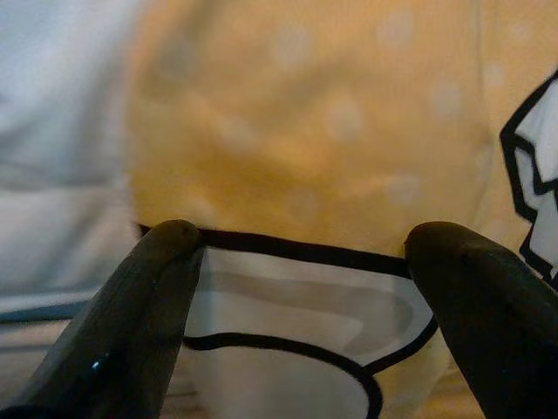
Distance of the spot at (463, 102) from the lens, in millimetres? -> Looks like 97 millimetres.
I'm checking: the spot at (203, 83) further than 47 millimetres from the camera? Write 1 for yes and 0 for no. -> 1
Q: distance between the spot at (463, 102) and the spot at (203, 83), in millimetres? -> Somewhere around 71 millimetres.
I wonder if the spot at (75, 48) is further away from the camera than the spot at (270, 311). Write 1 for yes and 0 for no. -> 0
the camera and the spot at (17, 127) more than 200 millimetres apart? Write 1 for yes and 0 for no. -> 0
